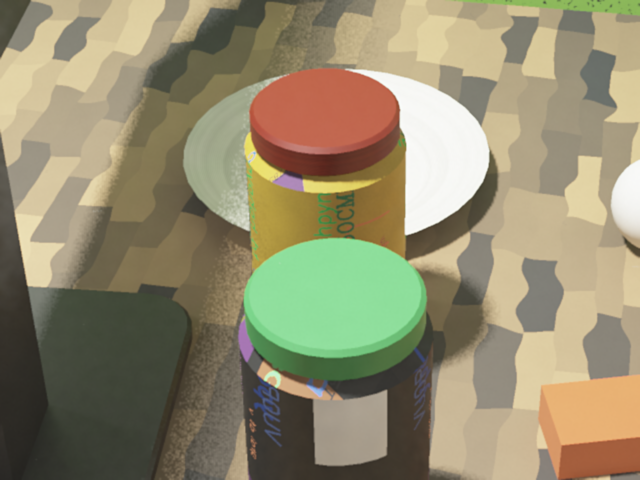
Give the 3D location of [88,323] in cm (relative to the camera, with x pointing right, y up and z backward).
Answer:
(-11.1, -4.0, -76.0)

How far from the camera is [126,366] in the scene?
2.412 feet

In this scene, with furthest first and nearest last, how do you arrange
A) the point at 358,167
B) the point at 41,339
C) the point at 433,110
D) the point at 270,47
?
the point at 270,47 → the point at 433,110 → the point at 41,339 → the point at 358,167

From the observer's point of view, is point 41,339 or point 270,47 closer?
point 41,339

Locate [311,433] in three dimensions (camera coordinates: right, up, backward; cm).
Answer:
(-0.3, -7.1, -58.3)

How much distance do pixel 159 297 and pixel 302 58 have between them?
243mm

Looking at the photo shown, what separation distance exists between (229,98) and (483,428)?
0.908 ft

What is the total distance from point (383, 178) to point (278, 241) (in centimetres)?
5.6

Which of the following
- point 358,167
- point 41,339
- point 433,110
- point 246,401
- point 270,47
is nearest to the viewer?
point 246,401

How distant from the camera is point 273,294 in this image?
0.587 metres

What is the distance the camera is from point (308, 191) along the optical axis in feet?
2.208

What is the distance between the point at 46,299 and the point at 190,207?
10.7 cm

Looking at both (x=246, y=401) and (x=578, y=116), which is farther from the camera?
(x=578, y=116)

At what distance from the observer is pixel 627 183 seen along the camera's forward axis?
31.03 inches

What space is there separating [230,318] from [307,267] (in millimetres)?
183

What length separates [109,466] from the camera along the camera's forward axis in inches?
26.99

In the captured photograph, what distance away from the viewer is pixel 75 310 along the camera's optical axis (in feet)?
2.517

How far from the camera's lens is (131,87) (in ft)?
3.086

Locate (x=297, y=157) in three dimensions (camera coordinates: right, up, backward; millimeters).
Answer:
(-9, 35, -667)

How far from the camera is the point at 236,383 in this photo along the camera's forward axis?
73.9cm

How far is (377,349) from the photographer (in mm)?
565

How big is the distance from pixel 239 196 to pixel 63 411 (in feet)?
0.572

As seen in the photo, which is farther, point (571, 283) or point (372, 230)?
point (571, 283)
